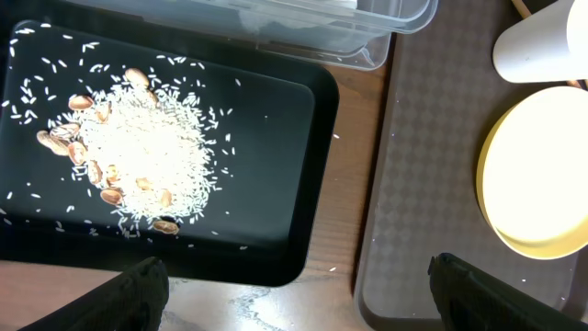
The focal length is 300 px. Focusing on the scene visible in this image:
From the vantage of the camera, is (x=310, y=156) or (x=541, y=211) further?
(x=541, y=211)

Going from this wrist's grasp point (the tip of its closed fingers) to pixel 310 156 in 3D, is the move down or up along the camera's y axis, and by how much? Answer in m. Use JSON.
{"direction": "up", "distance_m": 0.043}

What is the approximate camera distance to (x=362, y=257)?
303 mm

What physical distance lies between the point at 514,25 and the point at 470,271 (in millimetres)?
326

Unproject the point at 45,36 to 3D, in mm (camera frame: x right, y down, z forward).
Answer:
(-199, -103, 234)

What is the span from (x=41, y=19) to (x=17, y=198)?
14.4 cm

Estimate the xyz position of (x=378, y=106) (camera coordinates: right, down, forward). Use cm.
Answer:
(8.1, -5.9, 29.4)

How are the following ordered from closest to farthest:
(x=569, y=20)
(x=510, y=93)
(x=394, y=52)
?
(x=569, y=20), (x=394, y=52), (x=510, y=93)

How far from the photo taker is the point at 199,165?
0.869 feet

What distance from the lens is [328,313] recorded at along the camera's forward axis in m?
0.307

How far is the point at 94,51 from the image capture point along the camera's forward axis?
0.241m

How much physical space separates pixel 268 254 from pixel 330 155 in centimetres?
11.1

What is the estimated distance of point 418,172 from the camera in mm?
306

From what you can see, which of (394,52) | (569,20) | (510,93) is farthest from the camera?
(510,93)

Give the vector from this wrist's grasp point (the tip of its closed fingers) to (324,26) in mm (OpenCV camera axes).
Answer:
(21, -134, 117)

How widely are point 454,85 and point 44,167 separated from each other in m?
0.384

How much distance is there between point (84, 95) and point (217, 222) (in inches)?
5.99

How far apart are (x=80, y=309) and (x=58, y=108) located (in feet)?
0.793

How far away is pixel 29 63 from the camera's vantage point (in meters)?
0.234

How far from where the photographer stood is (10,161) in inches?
9.41

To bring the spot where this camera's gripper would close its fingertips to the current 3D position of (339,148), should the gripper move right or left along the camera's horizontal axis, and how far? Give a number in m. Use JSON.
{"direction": "right", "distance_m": 0.043}

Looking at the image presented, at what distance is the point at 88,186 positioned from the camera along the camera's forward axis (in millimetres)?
250

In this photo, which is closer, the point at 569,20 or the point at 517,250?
the point at 569,20

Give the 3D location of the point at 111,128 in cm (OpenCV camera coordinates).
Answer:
(-15.5, -3.2, 24.8)

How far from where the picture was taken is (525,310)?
0.193ft

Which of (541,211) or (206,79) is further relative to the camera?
(541,211)

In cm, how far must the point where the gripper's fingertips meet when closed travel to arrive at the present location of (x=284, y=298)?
22.4
